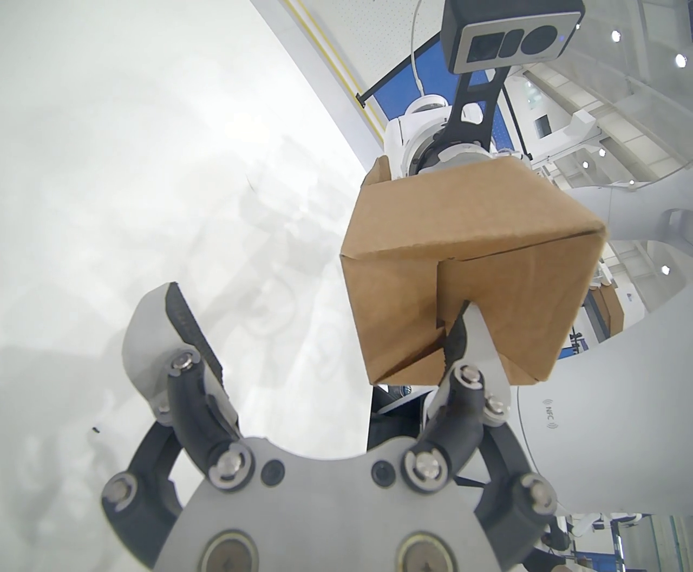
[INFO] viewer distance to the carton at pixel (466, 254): 8.3 centimetres
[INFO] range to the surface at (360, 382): 37.0 centimetres
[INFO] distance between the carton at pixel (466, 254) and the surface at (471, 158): 14.1 centimetres
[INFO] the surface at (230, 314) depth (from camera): 23.6 centimetres
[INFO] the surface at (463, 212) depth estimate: 9.1 centimetres
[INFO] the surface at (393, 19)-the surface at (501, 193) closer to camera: the surface at (501, 193)
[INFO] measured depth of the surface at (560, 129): 420.7 centimetres
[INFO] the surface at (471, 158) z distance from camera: 18.2 centimetres
